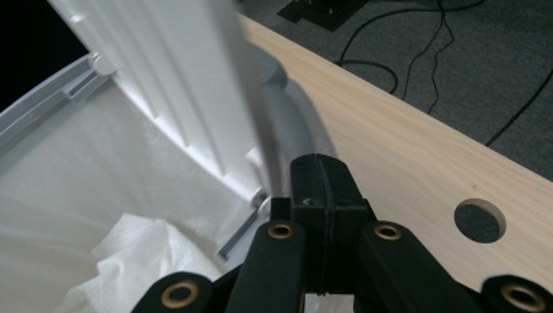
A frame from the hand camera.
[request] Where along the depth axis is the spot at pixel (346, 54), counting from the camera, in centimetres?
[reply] 137.1 centimetres.
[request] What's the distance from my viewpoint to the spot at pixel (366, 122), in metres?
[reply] 0.414 metres.
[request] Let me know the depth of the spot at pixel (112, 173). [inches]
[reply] 8.7 inches.
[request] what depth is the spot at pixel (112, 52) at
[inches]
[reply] 6.8 inches.
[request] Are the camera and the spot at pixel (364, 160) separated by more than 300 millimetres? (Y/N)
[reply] Y.
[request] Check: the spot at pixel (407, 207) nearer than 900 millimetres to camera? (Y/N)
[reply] Y.
